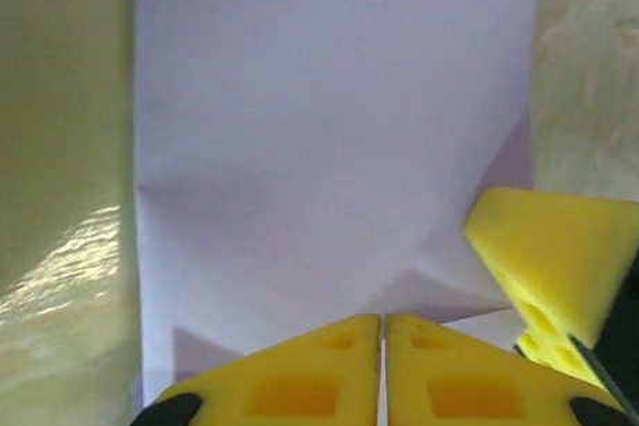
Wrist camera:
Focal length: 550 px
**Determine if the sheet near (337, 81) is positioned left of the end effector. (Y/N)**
Y

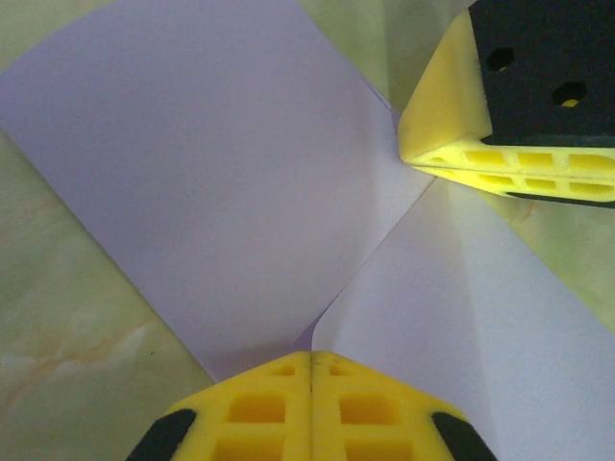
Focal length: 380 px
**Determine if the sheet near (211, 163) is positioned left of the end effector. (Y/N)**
Y

